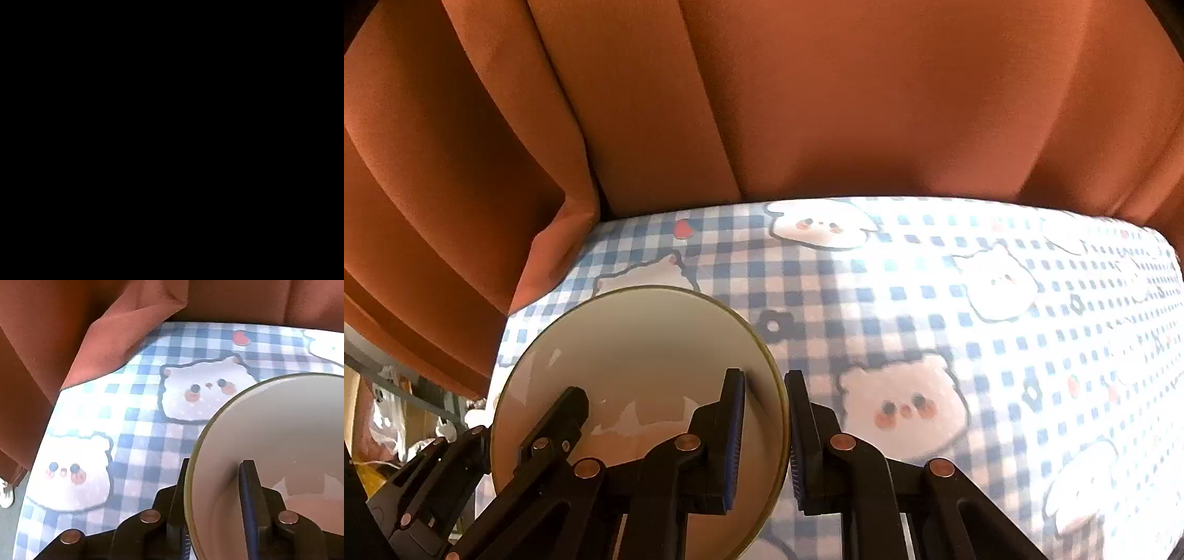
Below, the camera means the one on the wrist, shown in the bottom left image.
(1) farther from camera: the cream bowl at pixel column 308, row 442 or pixel column 53, row 361? Reply in plain English.
Solution: Looks like pixel column 53, row 361.
(2) Guess how far pixel column 341, row 325 is from the lens. In mm, please. Reply in plain English.
Solution: I'd estimate 279 mm.
(3) Is it pixel column 286, row 546 or pixel column 111, row 402 that's closer to the camera? Reply in plain English.
Solution: pixel column 286, row 546
(4) How far from pixel column 286, row 546 is the cream bowl at pixel column 308, row 442? In mm, please. Reply in plain English.
Solution: ~76 mm
(5) Which is farther from the spot the photo was taken from, pixel column 185, row 512 or pixel column 312, row 363? Reply in plain English.
Solution: Pixel column 312, row 363 is more distant.
(6) From the camera, how far is pixel column 12, row 525? In mm, please. Reply in plain English.
Solution: I'd estimate 909 mm.
(7) Distance of pixel column 12, row 525 relative to pixel column 312, row 363? In mm, please. Reply in plain English.
Solution: About 1191 mm.
